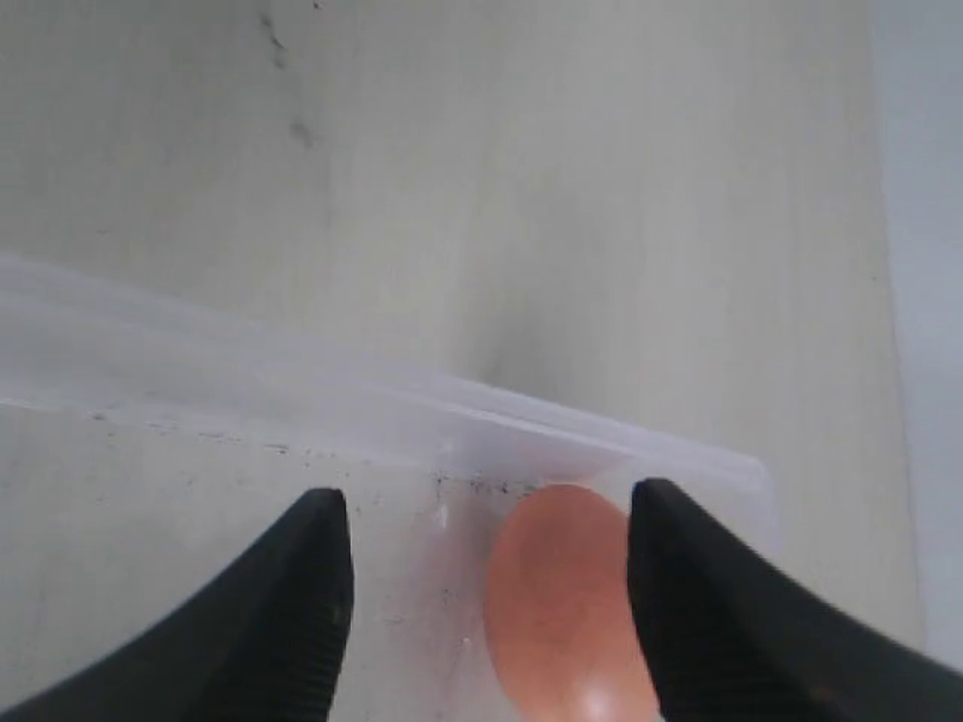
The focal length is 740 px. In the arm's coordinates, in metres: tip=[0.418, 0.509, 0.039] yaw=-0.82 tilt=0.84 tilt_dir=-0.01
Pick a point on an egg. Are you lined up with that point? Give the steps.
Egg: at (560, 630)
Going straight down, the gripper lands at: (304, 523)
Gap right in the picture ~ 0.038 m
Gap up in the picture ~ -0.021 m
Picture right, in the arm's axes = (cos(yaw), sin(yaw)) = (cos(-0.82), sin(-0.82)) = (0.682, -0.731)
Picture up, in the arm's axes = (-sin(yaw), cos(yaw)) = (0.731, 0.682)
Move = gap right * picture right + gap up * picture up = 0.038 * (0.682, -0.731) + (-0.021) * (0.731, 0.682) = (0.011, -0.042) m
Target = tip + move = (0.418, 0.509) + (0.011, -0.042) = (0.429, 0.467) m
Length of the move = sqrt(0.011**2 + (-0.042)**2) = 0.043 m
Lined up (within 0.02 m)? 0.043 >= 0.02, so no
